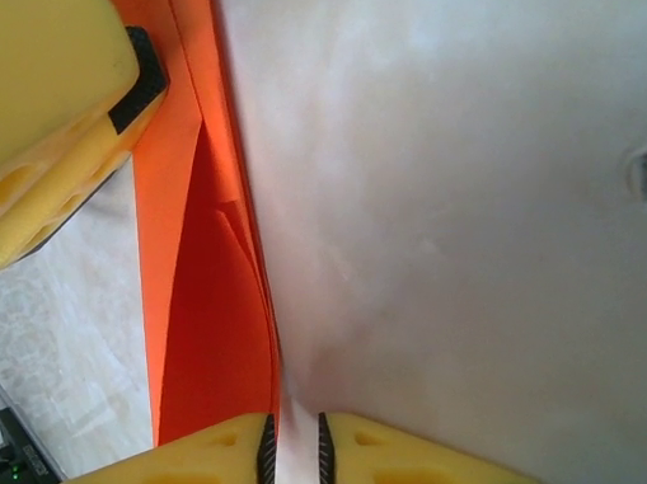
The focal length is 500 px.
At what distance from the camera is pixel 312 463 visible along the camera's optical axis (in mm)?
104

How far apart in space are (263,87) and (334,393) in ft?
0.187

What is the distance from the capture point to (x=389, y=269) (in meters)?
0.077

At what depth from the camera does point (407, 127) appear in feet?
0.226

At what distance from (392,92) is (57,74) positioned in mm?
47

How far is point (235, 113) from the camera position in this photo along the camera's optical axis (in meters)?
0.094

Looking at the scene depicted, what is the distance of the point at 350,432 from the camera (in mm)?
80

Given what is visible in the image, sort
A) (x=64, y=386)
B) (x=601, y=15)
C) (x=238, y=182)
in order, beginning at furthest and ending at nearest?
(x=64, y=386) > (x=238, y=182) > (x=601, y=15)

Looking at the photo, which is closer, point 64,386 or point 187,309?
point 187,309

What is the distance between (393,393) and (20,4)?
0.080 meters

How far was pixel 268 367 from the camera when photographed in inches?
4.03

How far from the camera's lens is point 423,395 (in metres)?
0.078

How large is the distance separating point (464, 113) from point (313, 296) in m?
0.043

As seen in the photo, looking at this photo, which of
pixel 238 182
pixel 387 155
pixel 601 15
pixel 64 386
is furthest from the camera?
pixel 64 386

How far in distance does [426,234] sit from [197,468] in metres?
0.046

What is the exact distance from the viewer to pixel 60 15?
0.229 ft

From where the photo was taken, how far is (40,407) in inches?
12.21

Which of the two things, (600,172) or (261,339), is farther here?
(261,339)

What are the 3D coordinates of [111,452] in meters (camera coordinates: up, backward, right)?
(-0.093, -0.213, -0.094)

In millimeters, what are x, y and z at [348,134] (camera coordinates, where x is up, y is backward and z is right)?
(16, -76, 4)

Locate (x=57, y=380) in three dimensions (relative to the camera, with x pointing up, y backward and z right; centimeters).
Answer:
(-7.3, -25.3, -14.0)

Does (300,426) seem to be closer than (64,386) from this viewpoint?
Yes
